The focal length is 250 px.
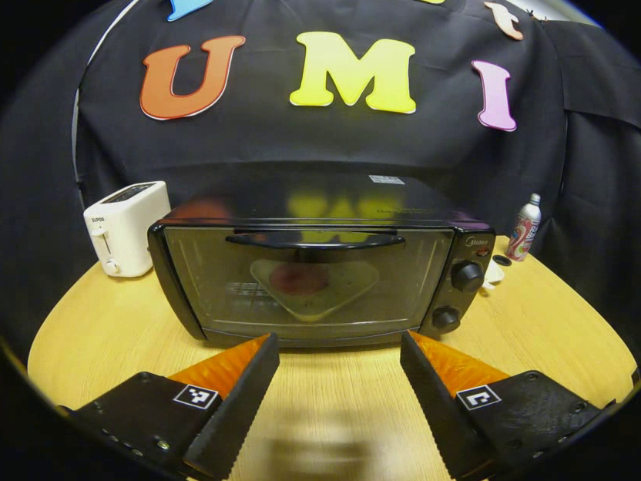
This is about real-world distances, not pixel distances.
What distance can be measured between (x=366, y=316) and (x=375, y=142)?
0.500 metres

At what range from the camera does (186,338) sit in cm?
27.1

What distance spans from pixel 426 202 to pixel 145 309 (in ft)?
1.422

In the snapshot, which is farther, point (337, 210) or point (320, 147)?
point (320, 147)

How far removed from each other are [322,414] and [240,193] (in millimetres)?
281

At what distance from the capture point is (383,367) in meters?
0.245

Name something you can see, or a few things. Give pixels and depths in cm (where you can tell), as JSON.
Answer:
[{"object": "wooden table", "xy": [109, 324]}, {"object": "black electric oven", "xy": [317, 262], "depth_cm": 19.7}, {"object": "white toaster", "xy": [125, 227]}]

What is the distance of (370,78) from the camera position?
0.502 m

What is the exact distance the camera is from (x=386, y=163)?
1.911 ft

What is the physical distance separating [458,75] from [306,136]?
49.9 centimetres

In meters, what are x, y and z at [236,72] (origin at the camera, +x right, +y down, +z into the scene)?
(-0.233, -0.484, 0.468)

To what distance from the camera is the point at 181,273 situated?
0.658 ft

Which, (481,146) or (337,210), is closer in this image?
(337,210)

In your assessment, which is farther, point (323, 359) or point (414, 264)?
point (323, 359)

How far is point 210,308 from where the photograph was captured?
226 millimetres

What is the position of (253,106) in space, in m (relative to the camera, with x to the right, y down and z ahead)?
(-0.176, -0.373, 0.514)

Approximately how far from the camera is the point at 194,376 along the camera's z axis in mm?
89

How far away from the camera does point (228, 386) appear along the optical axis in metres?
0.086
